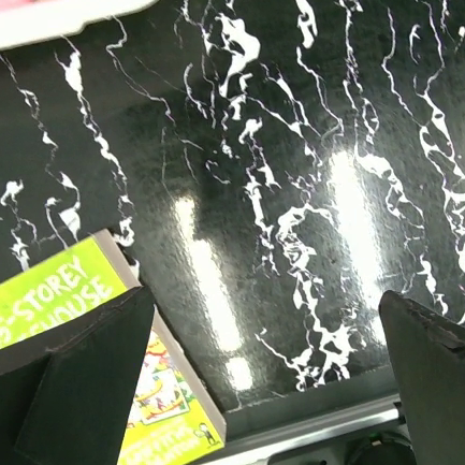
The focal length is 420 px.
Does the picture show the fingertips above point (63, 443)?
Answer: yes
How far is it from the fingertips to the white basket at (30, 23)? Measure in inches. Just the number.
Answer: 7.3
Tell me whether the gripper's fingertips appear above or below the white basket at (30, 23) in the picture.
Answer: below
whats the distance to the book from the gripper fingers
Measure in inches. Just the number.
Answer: 9.2
